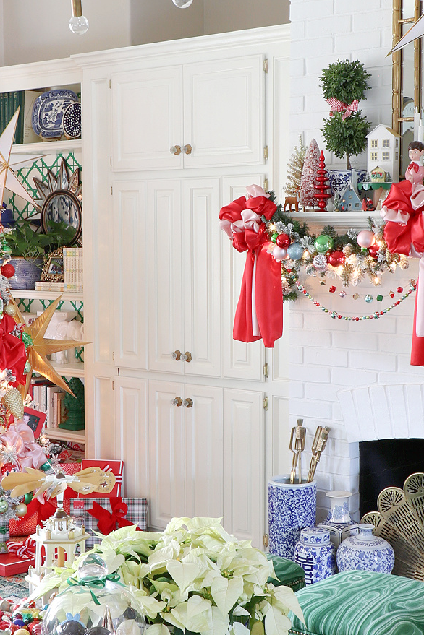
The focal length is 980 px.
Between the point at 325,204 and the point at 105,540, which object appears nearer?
the point at 105,540

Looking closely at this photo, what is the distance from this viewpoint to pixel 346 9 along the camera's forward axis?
366cm

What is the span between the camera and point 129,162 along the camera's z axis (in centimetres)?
449

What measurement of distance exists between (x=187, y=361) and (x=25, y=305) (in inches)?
47.4

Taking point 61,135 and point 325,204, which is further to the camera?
point 61,135

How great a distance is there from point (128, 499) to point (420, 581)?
1901 mm

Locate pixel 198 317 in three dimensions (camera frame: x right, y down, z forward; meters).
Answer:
(-0.06, 0.00, 4.31)

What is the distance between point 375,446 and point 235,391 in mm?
683

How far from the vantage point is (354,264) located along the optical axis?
3.45 meters

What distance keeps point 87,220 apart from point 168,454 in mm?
1172

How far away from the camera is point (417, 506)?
3592 millimetres

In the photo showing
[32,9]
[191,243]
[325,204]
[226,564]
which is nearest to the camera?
[226,564]

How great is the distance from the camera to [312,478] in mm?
3779

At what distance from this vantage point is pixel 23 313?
512cm

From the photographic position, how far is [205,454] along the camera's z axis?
4317mm

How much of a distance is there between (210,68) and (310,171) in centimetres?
81

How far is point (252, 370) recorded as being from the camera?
415 centimetres

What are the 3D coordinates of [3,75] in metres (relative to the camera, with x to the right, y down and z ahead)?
(-1.06, -1.23, 5.00)

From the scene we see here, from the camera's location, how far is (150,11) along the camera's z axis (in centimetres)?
487

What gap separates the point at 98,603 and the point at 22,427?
2.31 m

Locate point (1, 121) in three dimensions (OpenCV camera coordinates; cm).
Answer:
(-111, -104, 520)

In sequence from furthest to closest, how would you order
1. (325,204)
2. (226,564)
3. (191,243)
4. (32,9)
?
(32,9), (191,243), (325,204), (226,564)

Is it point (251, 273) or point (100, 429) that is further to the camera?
point (100, 429)
